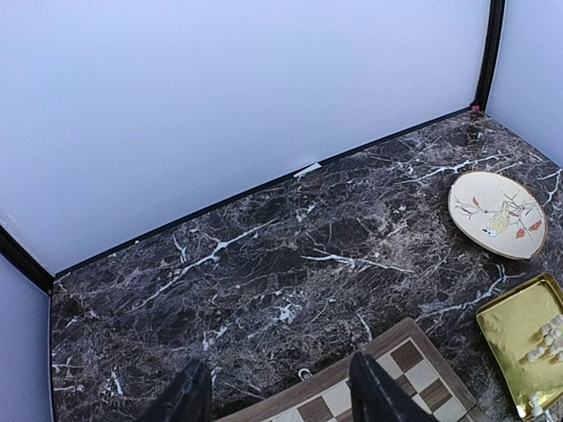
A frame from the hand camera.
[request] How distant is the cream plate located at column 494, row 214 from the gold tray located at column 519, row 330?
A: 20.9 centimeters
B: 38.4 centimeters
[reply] A
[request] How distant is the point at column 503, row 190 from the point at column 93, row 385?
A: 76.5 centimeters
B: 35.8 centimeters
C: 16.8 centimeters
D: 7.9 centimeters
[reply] A
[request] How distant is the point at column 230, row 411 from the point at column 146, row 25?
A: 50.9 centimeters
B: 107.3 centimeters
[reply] A
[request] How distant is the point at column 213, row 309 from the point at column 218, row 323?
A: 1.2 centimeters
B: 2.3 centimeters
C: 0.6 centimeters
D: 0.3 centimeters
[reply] B
